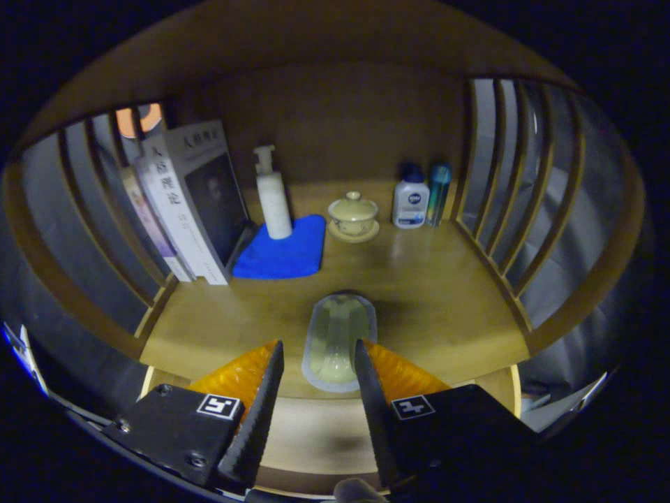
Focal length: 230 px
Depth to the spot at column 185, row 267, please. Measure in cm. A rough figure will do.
Around 30 centimeters.
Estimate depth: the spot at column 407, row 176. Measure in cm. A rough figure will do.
Around 35 centimeters.
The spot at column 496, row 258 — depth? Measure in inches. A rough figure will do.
Around 12 inches.
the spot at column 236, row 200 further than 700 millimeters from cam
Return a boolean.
False
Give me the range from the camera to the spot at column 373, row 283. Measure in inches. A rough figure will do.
Around 12 inches.
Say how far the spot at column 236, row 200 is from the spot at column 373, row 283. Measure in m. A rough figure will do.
Around 0.28 meters.
